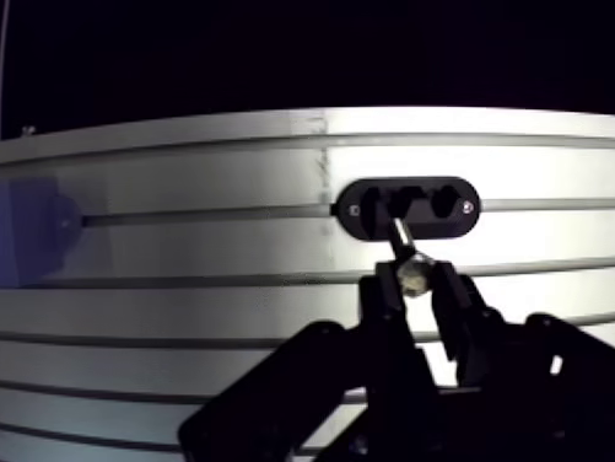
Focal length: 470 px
The black holder near (x=458, y=221) — depth? About 32.1 centimeters
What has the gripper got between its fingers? A shiny metal bolt-like piece
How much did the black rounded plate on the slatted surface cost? The photo can't tell us what the plate cost.
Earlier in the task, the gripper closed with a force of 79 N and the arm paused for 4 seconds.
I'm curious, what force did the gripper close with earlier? It closed with a force of 79 N.
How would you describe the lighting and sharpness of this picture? Dim and uneven, slightly blurry
Estimate the camera's range to the bolt near (x=405, y=250). About 18.5 centimeters
